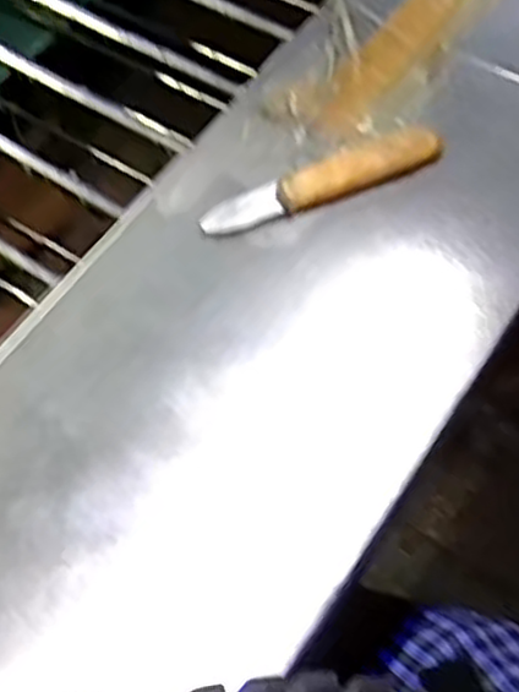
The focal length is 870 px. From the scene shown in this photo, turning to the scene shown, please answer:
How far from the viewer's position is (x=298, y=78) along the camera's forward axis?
24.14 inches

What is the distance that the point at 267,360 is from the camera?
0.499m

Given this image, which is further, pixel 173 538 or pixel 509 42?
pixel 509 42

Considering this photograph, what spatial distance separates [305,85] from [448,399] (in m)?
0.253

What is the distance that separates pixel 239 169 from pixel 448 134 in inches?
5.55

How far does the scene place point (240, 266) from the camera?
1.764 ft

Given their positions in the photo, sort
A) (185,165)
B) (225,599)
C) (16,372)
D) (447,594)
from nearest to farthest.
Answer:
(225,599), (16,372), (185,165), (447,594)

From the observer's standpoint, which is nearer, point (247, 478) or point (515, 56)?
point (247, 478)

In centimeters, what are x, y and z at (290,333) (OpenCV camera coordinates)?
(1.7, -0.7, 50.5)

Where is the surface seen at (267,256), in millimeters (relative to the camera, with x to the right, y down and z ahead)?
(4, -55, 538)

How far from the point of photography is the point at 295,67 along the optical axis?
61.7 centimetres

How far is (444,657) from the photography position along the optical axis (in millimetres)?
556

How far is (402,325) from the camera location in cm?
50.6

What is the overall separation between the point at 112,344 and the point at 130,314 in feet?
0.078

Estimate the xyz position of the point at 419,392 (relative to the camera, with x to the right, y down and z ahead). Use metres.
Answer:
(0.087, 0.025, 0.489)

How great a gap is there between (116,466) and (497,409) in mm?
876

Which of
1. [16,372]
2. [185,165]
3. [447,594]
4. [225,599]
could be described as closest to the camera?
[225,599]

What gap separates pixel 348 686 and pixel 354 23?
0.480 m

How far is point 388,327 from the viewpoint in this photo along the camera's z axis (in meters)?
0.507

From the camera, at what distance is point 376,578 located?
44.84 inches

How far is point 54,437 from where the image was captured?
48.1cm

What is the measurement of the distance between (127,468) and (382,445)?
137 millimetres

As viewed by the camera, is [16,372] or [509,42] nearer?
[16,372]
